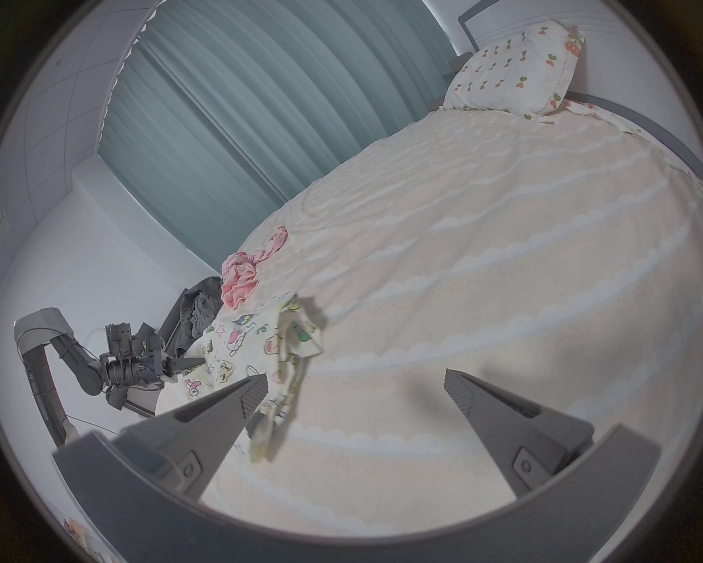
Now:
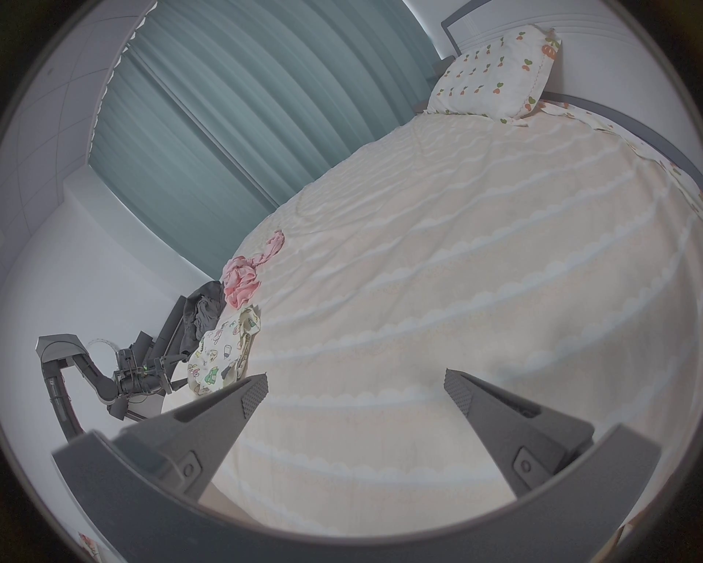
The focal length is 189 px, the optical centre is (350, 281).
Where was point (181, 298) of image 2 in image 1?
[184, 291]
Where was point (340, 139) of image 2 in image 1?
[351, 135]
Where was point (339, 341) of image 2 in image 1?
[335, 363]
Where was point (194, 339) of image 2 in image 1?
[189, 337]
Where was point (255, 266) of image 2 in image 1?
[255, 264]
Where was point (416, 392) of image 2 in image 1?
[426, 443]
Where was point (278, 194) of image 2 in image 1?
[288, 189]
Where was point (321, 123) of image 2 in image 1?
[332, 118]
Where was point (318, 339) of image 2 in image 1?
[311, 357]
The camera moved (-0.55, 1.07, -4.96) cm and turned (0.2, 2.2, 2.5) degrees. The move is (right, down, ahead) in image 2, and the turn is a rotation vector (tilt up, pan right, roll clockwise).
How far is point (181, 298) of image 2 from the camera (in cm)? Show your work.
Same point in image 1: (184, 291)
Lens distortion: too large to triangulate
Depth by eye ≈ 186.8 cm
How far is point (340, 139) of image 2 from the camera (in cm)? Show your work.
Same point in image 1: (351, 135)
Lens distortion: too large to triangulate
Depth by eye ≈ 116.3 cm
